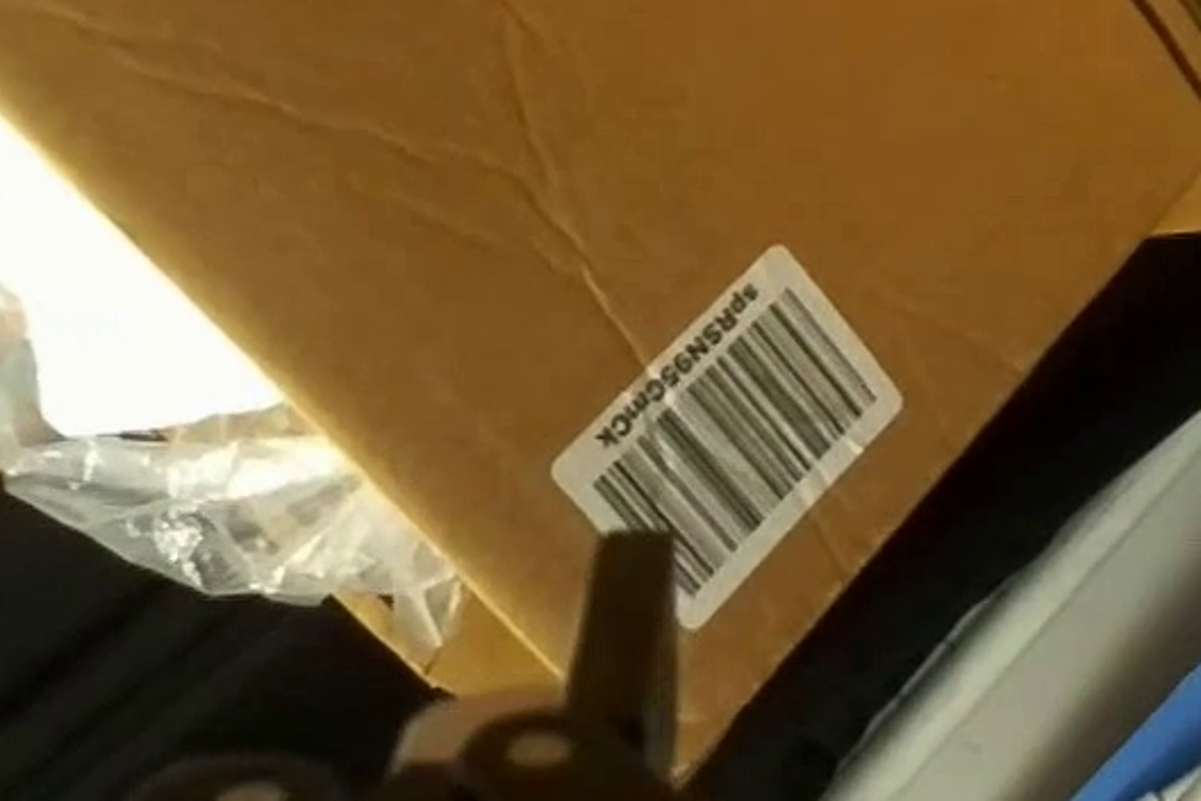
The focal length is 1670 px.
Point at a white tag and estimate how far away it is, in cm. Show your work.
Pixel: (733, 431)
Edges: (658, 360), (807, 513)
Size in the image = sqrt((807 - 658)**2 + (513 - 360)**2) = 214 px
Actual size ~ 5.1 cm
Depth = focal length * actual size / size in the image = 1670 * 5.1 / 214 = 39.8 cm
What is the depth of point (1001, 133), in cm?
42.2
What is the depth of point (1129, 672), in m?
1.208
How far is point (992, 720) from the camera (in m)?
1.170
